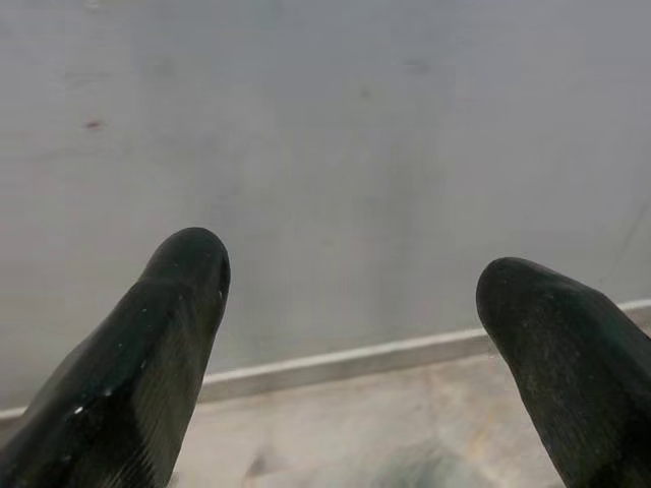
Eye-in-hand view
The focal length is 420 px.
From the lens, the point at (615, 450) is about 6.0 centimetres away.
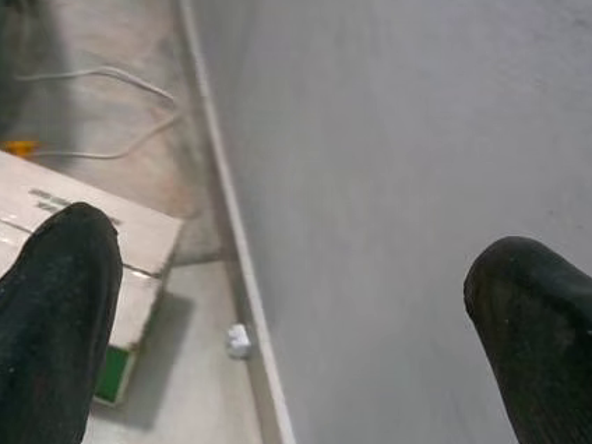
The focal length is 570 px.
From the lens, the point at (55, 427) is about 6.9 centimetres away.
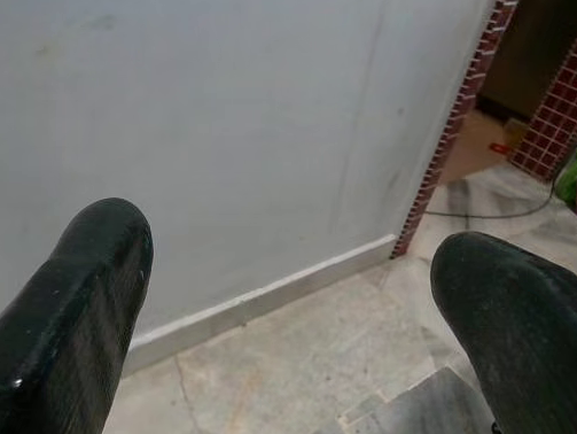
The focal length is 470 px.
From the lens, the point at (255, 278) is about 102.2 centimetres away.
